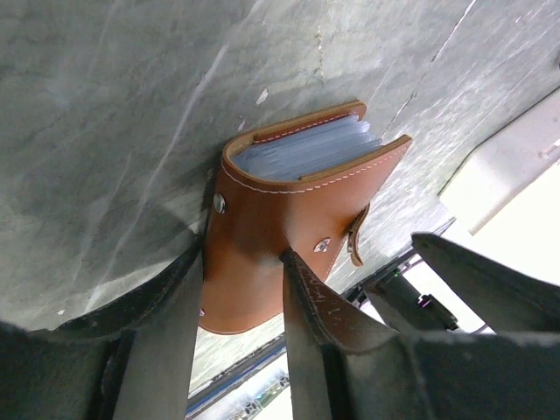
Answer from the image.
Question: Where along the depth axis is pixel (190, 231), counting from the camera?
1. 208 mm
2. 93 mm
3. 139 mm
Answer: 3

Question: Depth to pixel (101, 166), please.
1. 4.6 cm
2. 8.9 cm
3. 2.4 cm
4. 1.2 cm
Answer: 2

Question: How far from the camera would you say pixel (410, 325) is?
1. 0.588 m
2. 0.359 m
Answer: 1

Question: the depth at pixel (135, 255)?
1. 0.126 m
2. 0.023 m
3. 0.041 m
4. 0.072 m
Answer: 1

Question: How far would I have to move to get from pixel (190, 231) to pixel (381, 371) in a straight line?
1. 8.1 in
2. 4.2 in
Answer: 2

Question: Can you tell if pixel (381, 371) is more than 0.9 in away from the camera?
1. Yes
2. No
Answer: 1

